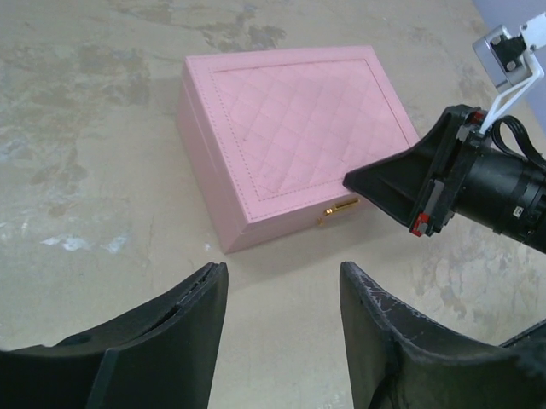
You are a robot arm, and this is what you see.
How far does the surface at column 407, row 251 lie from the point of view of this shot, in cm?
about 48 cm
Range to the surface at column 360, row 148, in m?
about 0.37 m
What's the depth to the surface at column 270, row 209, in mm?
about 314 mm
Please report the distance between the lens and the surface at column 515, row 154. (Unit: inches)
about 10 in
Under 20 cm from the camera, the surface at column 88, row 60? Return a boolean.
false
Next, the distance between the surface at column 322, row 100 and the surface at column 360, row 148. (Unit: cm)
about 6 cm
